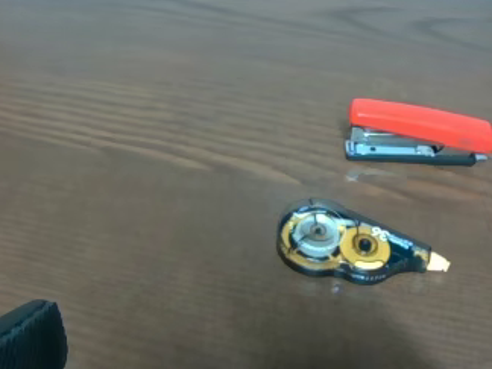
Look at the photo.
Should a stitched panorama frame go on the left or right edge to reveal more space on the side of the gripper opposite the red stapler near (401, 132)?
=> Left
Of the gripper's left or right sides in the wrist camera view, which one has the red stapler?
=> Right
